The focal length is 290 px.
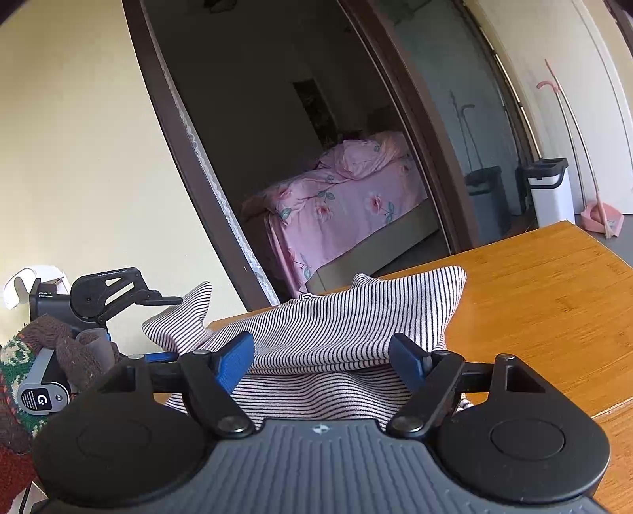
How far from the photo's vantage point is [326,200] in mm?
1375

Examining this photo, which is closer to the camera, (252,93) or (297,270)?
(297,270)

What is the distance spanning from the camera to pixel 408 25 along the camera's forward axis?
4.172ft

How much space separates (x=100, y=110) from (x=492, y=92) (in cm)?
173.6

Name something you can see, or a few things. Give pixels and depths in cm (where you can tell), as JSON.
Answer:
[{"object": "counter", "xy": [554, 293], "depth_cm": 18.7}, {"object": "pink bed", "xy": [340, 206], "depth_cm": 141.0}, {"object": "knitted sleeve", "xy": [18, 361]}, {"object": "striped garment", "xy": [336, 320]}]

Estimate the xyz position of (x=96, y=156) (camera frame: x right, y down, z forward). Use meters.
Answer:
(-0.431, -0.215, 0.419)

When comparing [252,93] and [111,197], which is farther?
[252,93]

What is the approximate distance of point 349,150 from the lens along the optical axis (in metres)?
1.385

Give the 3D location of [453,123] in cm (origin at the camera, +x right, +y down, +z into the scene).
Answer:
(75.8, -82.9, 143.6)

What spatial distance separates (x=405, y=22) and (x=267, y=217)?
4.762 ft

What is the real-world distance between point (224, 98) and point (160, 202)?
116.78 inches

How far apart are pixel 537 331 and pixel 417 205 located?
160.4cm

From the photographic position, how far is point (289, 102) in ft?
10.306

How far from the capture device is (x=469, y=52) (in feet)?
3.840

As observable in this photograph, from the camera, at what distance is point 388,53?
0.827 metres

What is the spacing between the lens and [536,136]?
116.9cm

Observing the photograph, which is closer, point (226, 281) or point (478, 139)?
point (226, 281)

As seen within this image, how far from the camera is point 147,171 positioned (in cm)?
47.4
